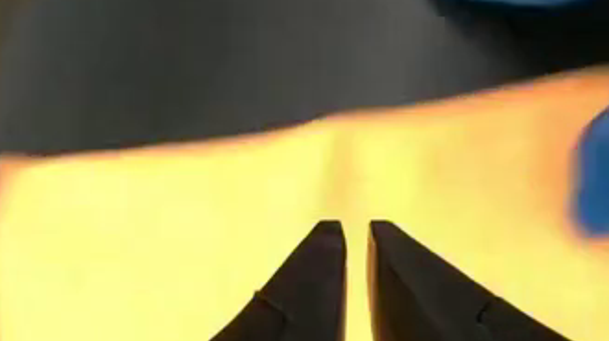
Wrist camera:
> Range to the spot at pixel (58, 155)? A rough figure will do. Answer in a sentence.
From the viewpoint of this photo, the spot at pixel (58, 155) is 27 centimeters away.
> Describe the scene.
Two dark gripper fingers point at a bright yellow-orange surface that looks like cloth and fills most of the view. Behind it is a dark grey area, with a blurry blue object at the right edge and another bit of blue at the top right. The whole picture is quite blurry.
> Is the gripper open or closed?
Nearly closed, with a narrow gap
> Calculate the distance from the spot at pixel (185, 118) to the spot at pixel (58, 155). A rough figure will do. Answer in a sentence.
The segment joining the spot at pixel (185, 118) and the spot at pixel (58, 155) has a length of 6 centimeters.
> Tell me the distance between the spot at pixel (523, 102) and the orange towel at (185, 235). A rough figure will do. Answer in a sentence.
The distance from the spot at pixel (523, 102) to the orange towel at (185, 235) is 14 centimeters.
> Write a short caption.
Dark gripper over a bright yellow-orange surface
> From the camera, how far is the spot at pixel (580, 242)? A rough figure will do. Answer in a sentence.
Along the camera's viewing axis, the spot at pixel (580, 242) is 20 centimeters out.
